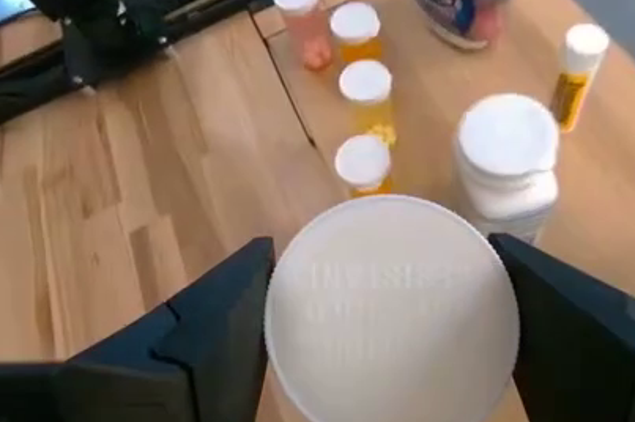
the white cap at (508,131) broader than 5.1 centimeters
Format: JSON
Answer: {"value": false}
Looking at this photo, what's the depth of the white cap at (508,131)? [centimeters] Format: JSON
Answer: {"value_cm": 20.9}
